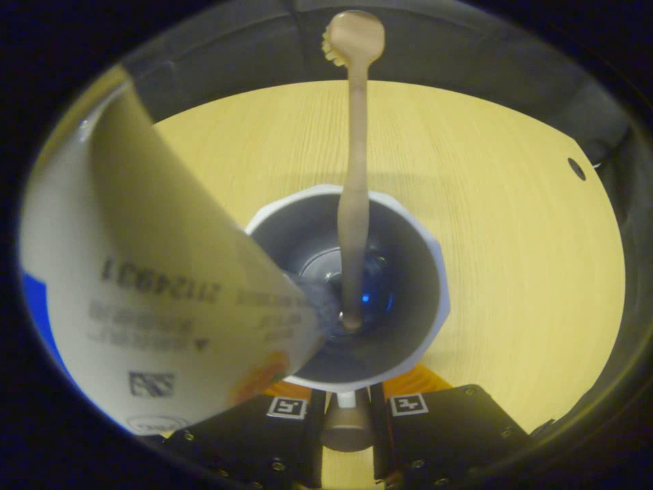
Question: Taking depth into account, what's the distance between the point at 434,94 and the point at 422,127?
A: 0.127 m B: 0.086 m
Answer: A

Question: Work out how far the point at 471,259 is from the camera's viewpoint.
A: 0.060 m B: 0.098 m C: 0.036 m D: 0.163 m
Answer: D

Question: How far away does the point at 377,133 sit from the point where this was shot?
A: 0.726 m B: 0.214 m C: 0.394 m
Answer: B

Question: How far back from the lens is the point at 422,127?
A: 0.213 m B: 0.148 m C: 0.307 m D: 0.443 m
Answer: A

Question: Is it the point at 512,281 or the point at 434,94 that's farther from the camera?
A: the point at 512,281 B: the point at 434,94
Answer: B

